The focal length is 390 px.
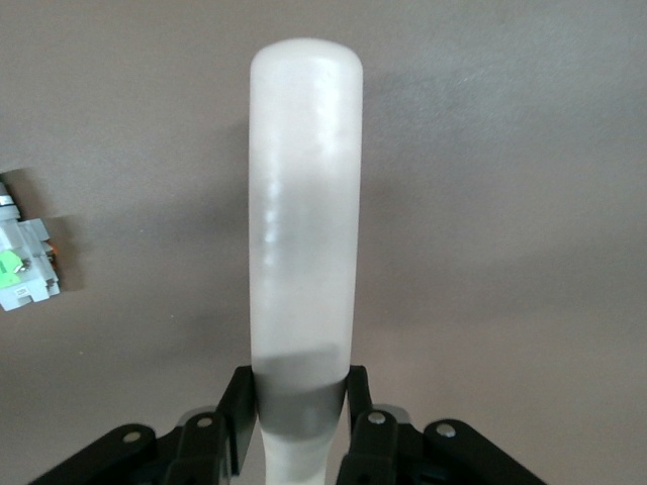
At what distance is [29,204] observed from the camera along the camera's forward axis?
249mm

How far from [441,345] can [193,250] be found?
0.169 metres

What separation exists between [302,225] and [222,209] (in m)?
0.135

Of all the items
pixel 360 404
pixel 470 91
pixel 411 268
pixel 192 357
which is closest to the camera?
pixel 360 404

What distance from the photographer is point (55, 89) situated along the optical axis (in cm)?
23.2

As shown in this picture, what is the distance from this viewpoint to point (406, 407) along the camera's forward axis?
26.1 centimetres

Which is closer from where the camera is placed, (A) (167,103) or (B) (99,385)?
(A) (167,103)

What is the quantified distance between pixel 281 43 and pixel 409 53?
0.413ft

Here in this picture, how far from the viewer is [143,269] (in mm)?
253

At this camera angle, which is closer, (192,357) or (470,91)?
(470,91)

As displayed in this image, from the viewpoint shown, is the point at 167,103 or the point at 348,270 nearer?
the point at 348,270

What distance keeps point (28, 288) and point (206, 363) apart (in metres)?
0.120

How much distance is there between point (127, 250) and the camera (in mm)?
251

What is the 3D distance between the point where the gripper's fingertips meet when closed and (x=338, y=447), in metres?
0.125

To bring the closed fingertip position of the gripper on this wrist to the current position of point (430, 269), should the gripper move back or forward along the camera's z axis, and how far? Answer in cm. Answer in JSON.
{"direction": "forward", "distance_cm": 7.6}

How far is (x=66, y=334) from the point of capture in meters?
0.268

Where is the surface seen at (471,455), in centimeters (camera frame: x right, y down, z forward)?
(3.7, 5.3, 9.7)

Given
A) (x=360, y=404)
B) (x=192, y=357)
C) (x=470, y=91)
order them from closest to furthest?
(x=360, y=404)
(x=470, y=91)
(x=192, y=357)

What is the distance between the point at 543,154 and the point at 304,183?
170 mm

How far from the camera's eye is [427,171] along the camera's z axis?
22.7 cm

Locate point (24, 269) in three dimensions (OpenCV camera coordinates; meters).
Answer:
(-0.182, 0.015, 0.234)

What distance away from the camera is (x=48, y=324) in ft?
0.878

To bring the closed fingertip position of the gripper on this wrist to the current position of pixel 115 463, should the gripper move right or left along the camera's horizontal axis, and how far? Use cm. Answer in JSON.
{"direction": "left", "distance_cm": 4.2}

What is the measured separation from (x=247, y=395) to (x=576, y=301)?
20.7 centimetres

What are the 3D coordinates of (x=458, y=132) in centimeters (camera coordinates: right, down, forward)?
(7.5, -6.3, 22.1)

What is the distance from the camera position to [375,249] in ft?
0.785

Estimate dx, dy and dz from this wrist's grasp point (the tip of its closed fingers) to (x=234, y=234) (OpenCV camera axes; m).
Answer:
(-0.046, -0.065, 0.080)
